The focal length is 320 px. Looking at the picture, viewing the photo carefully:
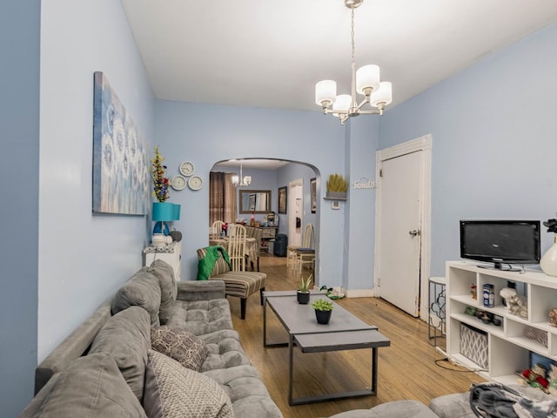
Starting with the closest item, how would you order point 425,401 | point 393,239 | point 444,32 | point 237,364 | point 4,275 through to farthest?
point 4,275 < point 237,364 < point 425,401 < point 444,32 < point 393,239

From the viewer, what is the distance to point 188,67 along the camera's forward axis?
3.48 m

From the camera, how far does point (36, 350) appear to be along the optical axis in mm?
1072

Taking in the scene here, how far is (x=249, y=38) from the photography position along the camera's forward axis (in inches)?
113

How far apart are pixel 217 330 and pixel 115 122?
1626 mm

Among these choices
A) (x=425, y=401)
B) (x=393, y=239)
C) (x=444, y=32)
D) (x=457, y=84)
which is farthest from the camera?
(x=393, y=239)

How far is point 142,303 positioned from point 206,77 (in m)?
2.80

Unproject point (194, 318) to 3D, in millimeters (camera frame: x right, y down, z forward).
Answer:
(-707, 920, 2719)

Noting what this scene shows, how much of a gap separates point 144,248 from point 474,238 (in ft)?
10.5

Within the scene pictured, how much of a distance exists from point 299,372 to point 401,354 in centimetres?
103

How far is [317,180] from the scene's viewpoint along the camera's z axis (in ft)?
17.1

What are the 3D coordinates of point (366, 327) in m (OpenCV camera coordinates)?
(0.65, 0.87, 2.36)

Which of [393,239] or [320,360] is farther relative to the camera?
[393,239]

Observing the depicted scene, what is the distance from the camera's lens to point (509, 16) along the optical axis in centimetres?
246

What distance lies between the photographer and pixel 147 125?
379 cm

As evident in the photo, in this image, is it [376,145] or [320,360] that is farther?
[376,145]

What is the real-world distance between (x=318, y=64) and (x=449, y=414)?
10.2 feet

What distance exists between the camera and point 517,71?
2.81 metres

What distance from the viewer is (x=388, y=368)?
2721 mm

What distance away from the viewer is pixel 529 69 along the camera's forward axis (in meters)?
2.71

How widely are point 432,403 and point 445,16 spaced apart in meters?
2.66

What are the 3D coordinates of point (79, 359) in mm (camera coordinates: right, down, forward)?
(-594, 448, 964)

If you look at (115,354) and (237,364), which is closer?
(115,354)
